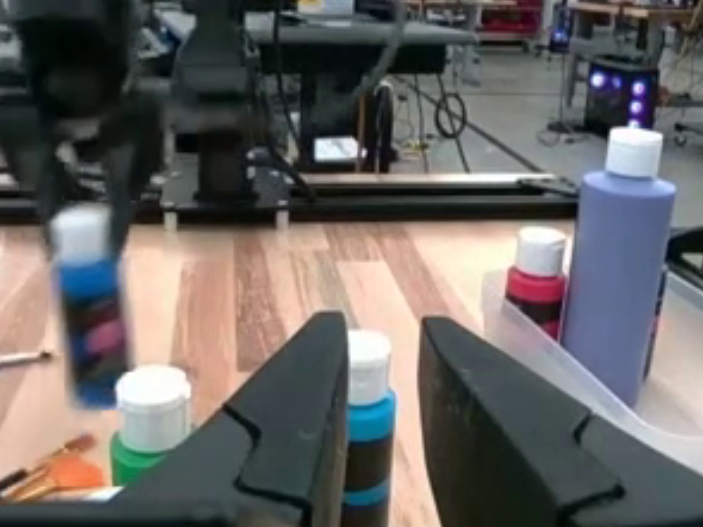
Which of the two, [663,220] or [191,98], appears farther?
[191,98]

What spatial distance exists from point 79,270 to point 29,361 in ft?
0.546

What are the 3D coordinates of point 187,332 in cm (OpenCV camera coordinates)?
(-11.8, 4.9, 55.1)

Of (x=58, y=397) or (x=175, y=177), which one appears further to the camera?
(x=175, y=177)

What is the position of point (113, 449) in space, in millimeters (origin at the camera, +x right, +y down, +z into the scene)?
(-95, 73, 307)

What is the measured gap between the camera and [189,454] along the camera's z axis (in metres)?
0.066

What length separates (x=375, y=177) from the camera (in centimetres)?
88.3

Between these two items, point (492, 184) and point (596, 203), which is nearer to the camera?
point (596, 203)

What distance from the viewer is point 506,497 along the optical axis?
0.073 metres

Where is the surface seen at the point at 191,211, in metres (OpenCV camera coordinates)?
(-0.157, -0.052, 0.749)

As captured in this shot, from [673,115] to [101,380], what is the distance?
5292 mm

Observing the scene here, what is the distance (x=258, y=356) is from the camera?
1.714 ft

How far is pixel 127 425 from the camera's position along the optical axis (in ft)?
0.979

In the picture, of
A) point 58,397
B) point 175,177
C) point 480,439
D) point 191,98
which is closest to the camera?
point 480,439

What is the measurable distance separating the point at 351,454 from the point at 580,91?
16.873 feet

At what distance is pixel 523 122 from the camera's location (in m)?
4.578

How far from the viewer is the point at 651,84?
4.488m

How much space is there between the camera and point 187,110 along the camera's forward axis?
0.679m

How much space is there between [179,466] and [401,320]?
0.521m

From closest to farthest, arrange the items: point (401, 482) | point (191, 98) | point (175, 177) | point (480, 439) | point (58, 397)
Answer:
1. point (480, 439)
2. point (401, 482)
3. point (58, 397)
4. point (191, 98)
5. point (175, 177)

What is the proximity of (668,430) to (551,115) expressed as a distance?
14.778 feet

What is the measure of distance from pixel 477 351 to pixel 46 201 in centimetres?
33.0

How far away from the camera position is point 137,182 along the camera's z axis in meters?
0.403
